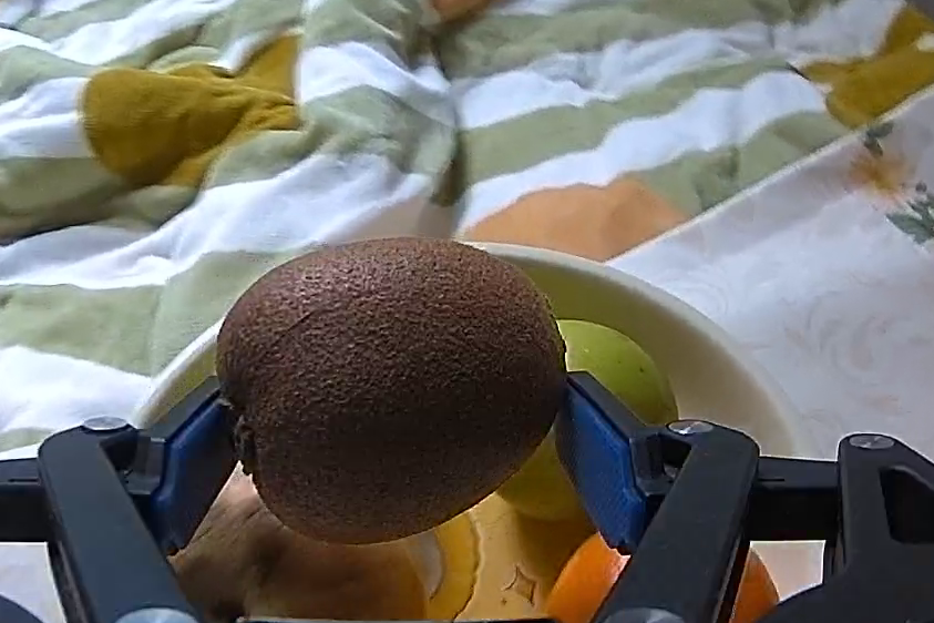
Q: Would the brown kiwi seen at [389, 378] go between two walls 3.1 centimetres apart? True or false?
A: false
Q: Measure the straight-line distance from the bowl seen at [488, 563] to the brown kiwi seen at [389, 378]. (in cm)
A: approx. 11.7 centimetres
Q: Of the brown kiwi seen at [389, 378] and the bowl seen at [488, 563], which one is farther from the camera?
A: the bowl
